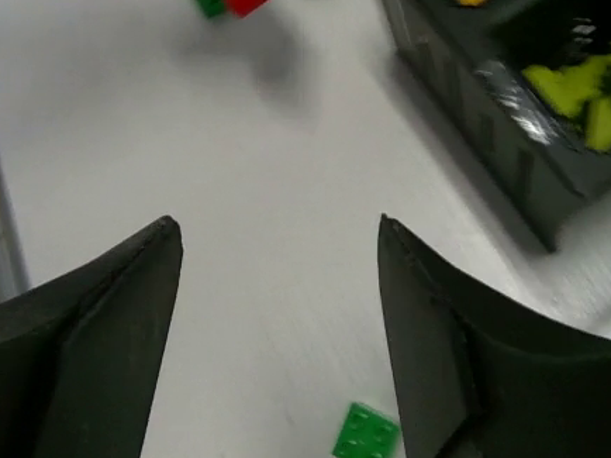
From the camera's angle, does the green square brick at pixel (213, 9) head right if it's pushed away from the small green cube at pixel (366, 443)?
no
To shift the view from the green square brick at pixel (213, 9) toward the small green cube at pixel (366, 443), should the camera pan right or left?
right
